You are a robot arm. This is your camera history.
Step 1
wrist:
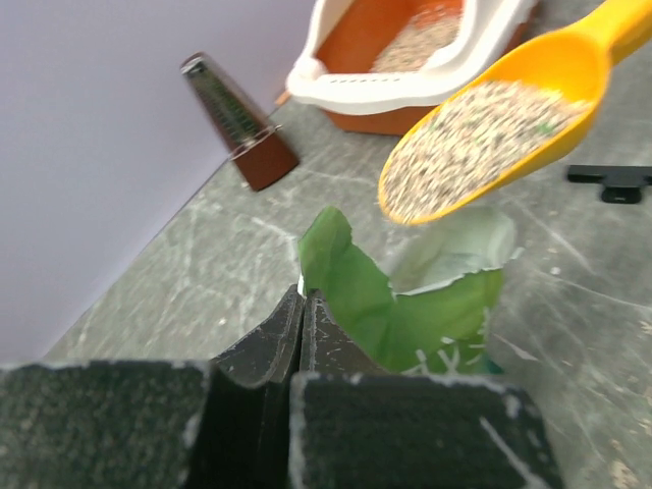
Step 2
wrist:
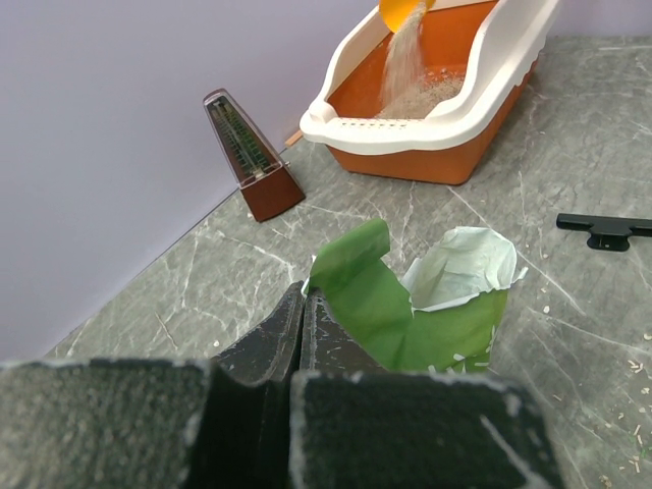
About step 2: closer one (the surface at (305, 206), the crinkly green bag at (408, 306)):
crinkly green bag at (408, 306)
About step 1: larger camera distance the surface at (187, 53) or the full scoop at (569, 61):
surface at (187, 53)
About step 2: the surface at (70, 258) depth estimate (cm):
66.0
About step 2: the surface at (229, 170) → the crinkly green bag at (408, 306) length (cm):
65.1
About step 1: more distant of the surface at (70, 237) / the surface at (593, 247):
surface at (70, 237)
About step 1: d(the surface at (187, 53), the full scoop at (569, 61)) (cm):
62.1
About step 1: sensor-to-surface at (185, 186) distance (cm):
74.4
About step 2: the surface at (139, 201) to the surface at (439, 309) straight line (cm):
63.1
